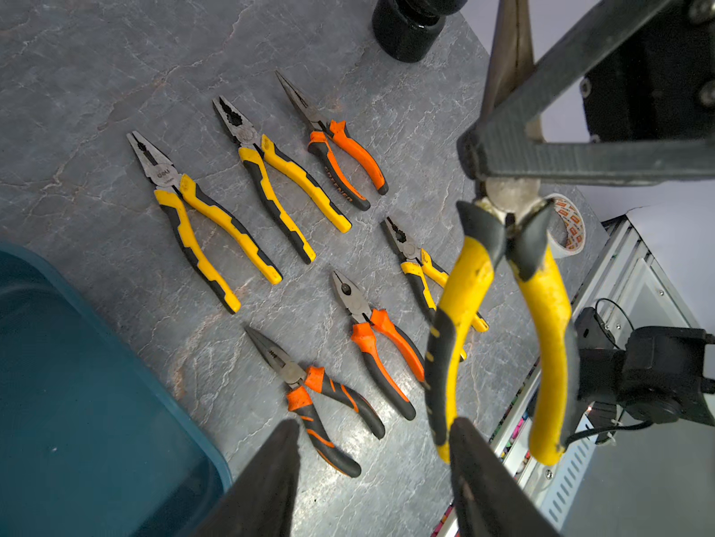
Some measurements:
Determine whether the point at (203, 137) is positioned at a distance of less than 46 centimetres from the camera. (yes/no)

Yes.

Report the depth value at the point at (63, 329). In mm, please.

I'd say 236 millimetres.

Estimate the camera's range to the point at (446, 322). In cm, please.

About 10.4 centimetres from the camera.

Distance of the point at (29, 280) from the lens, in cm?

The camera is 23.1 centimetres from the point at (29, 280).

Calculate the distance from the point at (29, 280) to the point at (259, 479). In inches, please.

Straight line: 10.8 inches.

